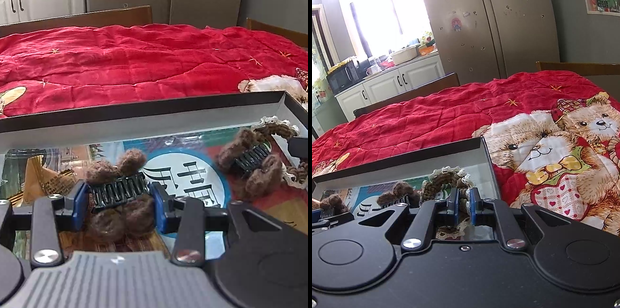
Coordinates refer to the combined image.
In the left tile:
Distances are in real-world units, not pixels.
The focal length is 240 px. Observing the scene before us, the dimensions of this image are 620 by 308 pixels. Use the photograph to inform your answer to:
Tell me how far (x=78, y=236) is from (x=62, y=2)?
1.588 m

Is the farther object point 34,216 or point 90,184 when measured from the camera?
point 90,184

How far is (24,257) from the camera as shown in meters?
0.128

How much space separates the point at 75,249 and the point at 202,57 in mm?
346

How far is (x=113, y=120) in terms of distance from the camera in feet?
0.674

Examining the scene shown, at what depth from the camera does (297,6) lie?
893mm

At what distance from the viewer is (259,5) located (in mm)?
1148

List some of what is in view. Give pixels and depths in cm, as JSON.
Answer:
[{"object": "red quilted teddy-bear bedspread", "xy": [107, 63], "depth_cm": 32.4}]

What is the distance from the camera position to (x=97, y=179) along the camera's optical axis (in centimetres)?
13.9

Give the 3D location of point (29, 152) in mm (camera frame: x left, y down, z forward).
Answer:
(106, 1, 190)

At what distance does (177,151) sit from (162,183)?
0.038 meters

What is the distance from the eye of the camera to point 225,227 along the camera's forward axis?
0.096m

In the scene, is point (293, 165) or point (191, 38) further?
point (191, 38)

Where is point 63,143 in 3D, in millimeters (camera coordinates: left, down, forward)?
(78, -9, 199)

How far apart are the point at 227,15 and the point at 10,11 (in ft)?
4.572

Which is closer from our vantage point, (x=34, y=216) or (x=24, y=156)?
(x=34, y=216)

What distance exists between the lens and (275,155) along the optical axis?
17.7cm

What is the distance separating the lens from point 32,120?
18.3 centimetres
